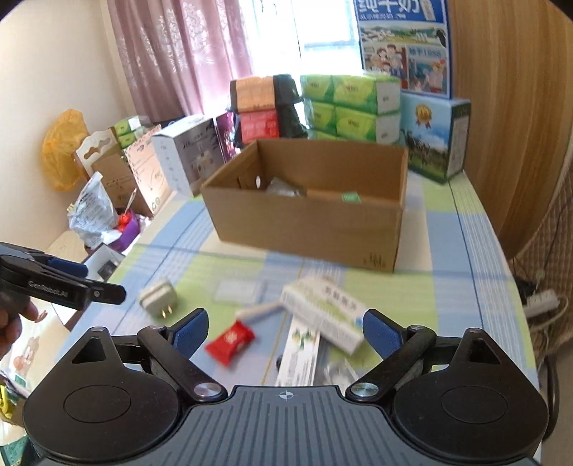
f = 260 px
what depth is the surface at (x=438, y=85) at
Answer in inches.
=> 18 in.
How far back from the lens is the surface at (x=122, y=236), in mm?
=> 1009 mm.
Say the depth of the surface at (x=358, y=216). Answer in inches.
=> 14 in.
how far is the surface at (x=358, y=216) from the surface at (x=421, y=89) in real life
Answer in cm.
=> 41 cm.
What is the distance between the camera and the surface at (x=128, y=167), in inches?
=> 42 in.
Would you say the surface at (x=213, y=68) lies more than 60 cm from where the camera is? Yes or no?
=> Yes.
